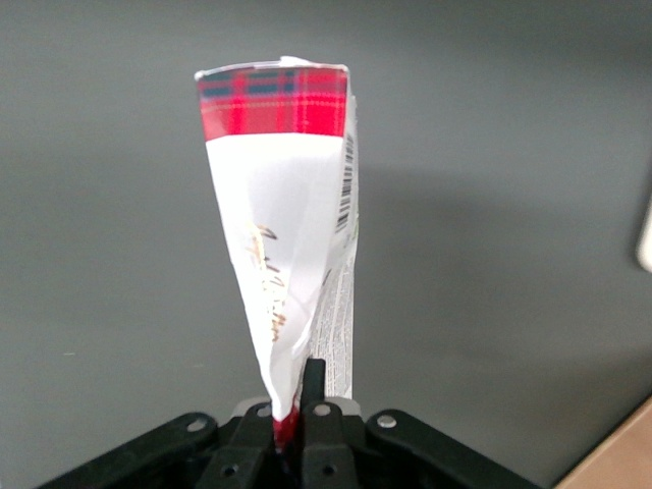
dist the grey table at x=508, y=256 to point x=61, y=352 = 696 mm
point x=35, y=24 ↔ point x=252, y=261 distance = 568 mm
depth reading for the grey table at x=508, y=256 = 526 mm
measured depth of point x=400, y=234 = 527 mm
